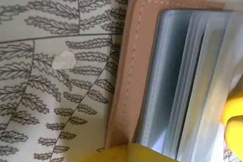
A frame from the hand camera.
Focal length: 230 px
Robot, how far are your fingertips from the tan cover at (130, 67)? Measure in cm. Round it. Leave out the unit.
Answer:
4
